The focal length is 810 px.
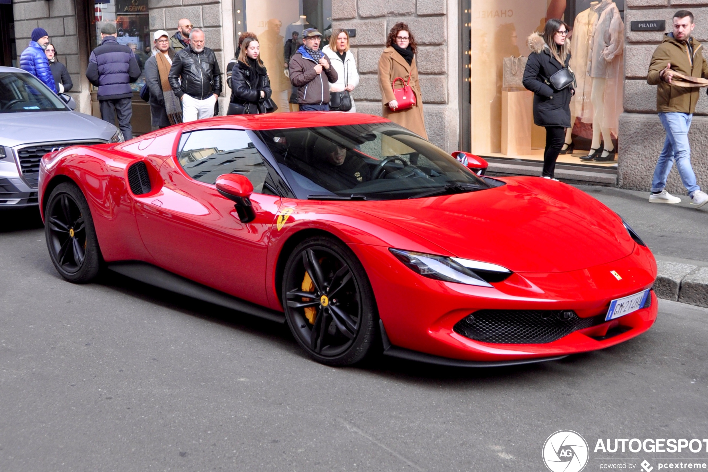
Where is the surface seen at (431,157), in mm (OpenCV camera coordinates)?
(476, -480, 4986)

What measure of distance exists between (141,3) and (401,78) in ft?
29.9

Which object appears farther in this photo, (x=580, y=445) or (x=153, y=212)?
(x=153, y=212)

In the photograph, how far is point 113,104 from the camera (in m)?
12.3

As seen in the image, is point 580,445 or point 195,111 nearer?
point 580,445

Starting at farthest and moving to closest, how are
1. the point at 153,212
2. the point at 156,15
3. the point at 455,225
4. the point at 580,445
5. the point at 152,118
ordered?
the point at 156,15 > the point at 152,118 > the point at 153,212 > the point at 455,225 > the point at 580,445

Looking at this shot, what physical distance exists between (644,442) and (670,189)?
6.14 m

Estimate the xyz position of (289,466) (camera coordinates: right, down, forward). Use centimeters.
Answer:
(-24, 87, 305)

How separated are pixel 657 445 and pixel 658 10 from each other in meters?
6.73

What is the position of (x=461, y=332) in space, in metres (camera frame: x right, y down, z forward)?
(0.49, 0.44, 3.66)

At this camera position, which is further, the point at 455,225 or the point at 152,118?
the point at 152,118

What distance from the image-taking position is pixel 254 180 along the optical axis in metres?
4.51

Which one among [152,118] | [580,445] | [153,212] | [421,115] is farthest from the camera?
[152,118]

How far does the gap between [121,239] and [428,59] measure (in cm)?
688

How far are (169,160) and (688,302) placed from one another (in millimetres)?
3486

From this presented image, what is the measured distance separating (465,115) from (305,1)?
376 centimetres

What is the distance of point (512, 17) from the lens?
36.0ft

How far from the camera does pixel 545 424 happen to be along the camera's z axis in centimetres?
338

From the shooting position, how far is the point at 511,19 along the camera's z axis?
10970 millimetres

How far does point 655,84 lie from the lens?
8.08m

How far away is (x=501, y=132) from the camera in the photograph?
11.4m

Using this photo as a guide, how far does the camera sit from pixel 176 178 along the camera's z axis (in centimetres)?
493

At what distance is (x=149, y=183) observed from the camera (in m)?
5.14
